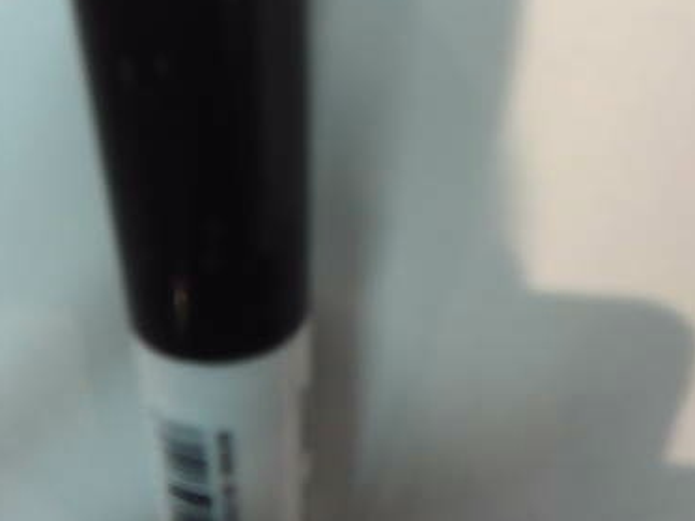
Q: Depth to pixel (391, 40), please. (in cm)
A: Maybe 6.3 cm.
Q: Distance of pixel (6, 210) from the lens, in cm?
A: Depth: 7.6 cm.
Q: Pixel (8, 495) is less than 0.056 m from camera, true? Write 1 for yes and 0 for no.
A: 0
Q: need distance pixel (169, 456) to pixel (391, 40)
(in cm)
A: It comes to 3.9 cm.
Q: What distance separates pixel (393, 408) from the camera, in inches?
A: I'd estimate 3.3 in.
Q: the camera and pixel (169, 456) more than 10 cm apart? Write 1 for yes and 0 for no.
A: 0
